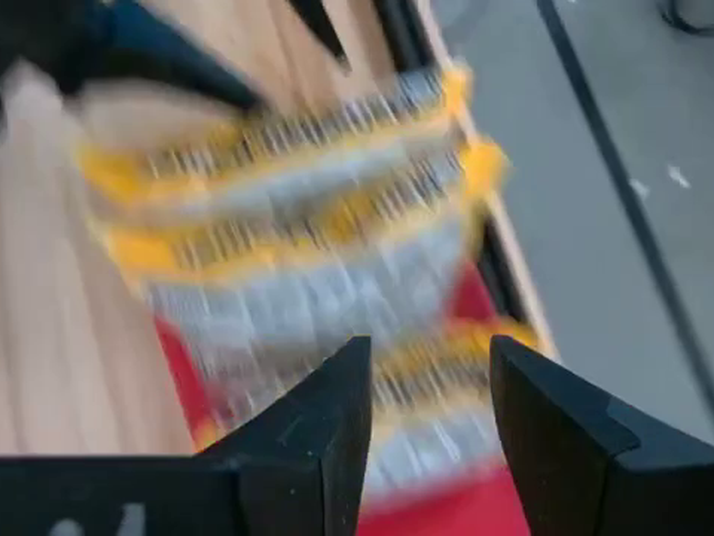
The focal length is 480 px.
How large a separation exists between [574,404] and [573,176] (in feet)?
4.66

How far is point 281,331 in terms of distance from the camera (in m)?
0.17

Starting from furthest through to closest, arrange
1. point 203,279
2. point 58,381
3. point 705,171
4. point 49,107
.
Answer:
point 705,171
point 49,107
point 58,381
point 203,279

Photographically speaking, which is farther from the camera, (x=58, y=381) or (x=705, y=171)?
(x=705, y=171)

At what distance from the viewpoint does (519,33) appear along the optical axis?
1.43 metres

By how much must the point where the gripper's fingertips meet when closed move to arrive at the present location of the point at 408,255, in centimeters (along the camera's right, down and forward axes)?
(0.0, -2.3, 5.9)

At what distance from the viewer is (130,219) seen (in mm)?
165

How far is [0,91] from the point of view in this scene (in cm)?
16.3

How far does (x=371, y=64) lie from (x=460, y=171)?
0.16 metres

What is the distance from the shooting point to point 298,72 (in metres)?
0.29

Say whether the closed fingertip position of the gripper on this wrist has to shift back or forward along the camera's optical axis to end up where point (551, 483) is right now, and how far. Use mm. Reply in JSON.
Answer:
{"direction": "back", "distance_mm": 33}

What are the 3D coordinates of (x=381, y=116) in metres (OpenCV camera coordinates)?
(0.009, -0.054, 0.175)

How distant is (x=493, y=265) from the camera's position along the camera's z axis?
27.6 cm

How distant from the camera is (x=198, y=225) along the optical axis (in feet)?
0.54

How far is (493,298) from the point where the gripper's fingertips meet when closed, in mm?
171

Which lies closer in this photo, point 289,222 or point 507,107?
point 289,222

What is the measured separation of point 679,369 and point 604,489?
1.48 m

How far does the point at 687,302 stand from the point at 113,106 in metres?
1.51

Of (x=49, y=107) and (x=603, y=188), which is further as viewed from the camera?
(x=603, y=188)

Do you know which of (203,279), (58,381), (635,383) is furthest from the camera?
(635,383)

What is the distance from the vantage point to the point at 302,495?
49 mm

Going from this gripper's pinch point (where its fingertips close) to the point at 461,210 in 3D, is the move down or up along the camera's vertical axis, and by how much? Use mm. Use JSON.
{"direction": "up", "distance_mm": 40}

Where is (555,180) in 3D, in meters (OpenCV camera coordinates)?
(0.554, -0.243, 1.314)

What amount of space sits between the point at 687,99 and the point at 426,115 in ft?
5.90

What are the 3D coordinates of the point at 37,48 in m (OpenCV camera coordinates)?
(-0.098, -0.068, 0.156)

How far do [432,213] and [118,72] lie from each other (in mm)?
115

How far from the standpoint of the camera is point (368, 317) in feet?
0.55
